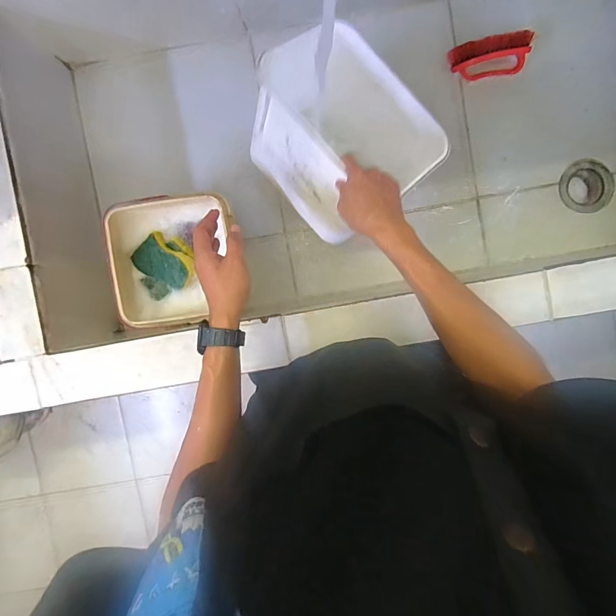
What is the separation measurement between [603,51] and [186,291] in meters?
0.90

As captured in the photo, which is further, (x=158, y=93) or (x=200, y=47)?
(x=158, y=93)

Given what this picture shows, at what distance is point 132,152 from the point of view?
0.83m

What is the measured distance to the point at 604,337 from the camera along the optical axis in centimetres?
134.8

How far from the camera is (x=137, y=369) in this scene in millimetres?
599

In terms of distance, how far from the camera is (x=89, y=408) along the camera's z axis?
59.90 inches

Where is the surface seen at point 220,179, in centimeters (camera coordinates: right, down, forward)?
(-18.6, -28.2, 79.0)

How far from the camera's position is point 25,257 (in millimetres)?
589

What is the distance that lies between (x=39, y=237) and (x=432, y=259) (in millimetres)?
604

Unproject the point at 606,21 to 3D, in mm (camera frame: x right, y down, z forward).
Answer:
(552, -529, 621)

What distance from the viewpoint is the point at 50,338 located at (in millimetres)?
606

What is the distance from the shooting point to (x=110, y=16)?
0.62 m

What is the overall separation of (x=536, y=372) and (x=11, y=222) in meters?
0.74

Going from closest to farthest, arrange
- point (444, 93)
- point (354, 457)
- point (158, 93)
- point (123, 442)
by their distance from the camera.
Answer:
point (354, 457) < point (444, 93) < point (158, 93) < point (123, 442)

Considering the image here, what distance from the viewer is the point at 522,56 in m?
0.66

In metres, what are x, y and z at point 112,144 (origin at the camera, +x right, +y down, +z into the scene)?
(-0.430, -0.367, 0.818)

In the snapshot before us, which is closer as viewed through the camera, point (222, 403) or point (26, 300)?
point (222, 403)

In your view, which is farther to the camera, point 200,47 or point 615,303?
point 200,47

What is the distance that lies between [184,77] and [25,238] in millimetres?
418

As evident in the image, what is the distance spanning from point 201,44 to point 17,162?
0.39m

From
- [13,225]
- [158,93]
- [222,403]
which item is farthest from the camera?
[158,93]

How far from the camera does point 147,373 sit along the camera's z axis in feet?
1.97

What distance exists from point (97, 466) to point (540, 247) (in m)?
1.74
